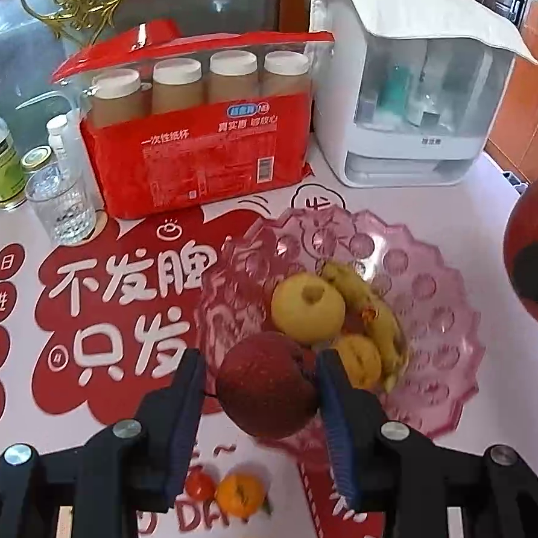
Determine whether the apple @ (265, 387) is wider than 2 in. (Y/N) N
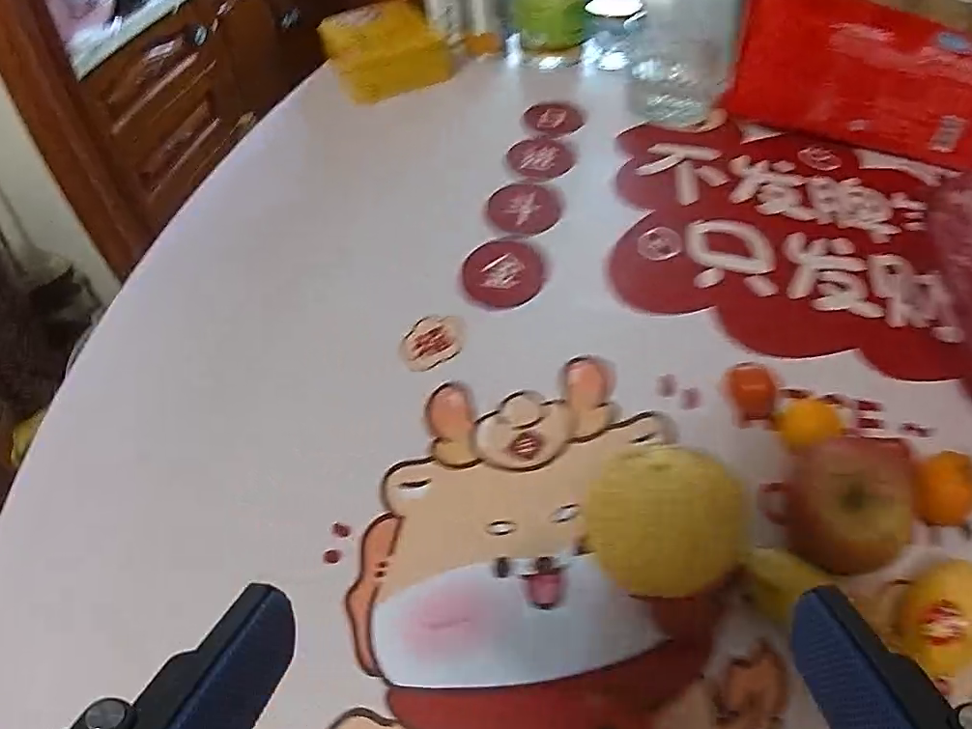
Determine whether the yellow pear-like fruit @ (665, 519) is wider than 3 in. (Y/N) N
